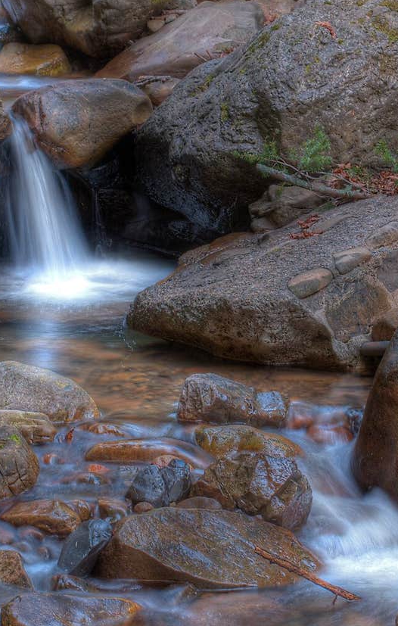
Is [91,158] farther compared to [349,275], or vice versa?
[91,158]

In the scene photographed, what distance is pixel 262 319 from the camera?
6.49m

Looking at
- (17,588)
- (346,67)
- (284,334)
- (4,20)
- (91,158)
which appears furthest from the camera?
(4,20)

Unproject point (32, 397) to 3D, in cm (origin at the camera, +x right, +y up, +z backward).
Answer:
(-103, -53, -578)

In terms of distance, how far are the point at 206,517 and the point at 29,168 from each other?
5567mm

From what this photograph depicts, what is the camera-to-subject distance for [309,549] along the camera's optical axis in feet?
15.3

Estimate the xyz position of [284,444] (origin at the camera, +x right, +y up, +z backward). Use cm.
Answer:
(49, -75, -521)

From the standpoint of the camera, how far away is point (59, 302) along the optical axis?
333 inches

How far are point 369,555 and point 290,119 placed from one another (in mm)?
4306

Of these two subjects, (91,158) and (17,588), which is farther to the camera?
(91,158)

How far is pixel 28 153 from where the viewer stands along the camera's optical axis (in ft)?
30.1

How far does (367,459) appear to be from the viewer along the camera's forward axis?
5073 millimetres

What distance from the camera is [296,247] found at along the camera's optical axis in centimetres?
718

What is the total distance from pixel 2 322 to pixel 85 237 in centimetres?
232

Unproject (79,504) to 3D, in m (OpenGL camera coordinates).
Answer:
(-0.62, -0.98, -4.76)

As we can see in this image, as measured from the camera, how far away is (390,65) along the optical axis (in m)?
7.91

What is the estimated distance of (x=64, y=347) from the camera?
23.5 ft

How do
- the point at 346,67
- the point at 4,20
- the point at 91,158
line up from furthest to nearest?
the point at 4,20, the point at 91,158, the point at 346,67

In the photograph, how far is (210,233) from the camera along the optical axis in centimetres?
930

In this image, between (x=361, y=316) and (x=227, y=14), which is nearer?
(x=361, y=316)

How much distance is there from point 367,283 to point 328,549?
2.37 meters

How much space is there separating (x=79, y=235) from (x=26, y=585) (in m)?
5.91

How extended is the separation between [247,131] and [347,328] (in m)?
2.48
